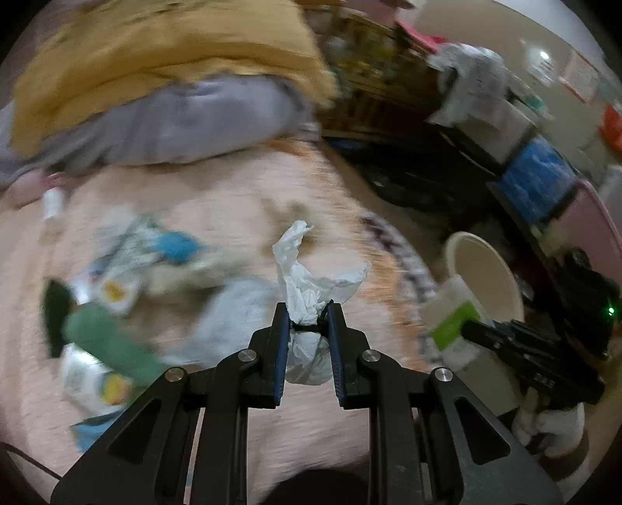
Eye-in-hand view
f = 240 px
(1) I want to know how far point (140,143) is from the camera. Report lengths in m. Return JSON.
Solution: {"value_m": 0.280}
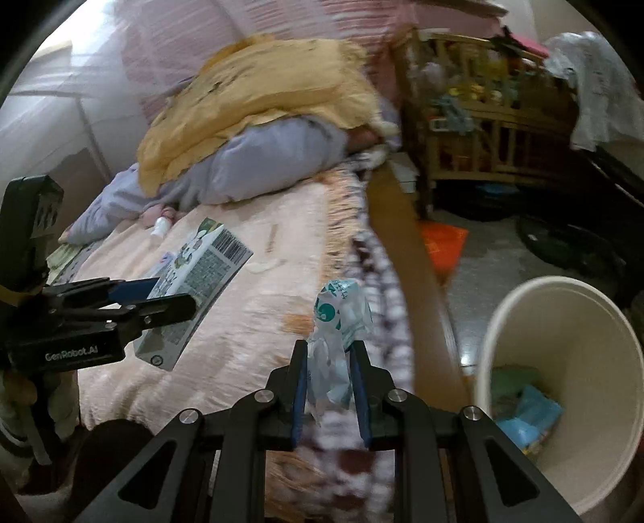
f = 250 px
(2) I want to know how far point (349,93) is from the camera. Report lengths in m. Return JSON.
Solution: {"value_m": 0.350}
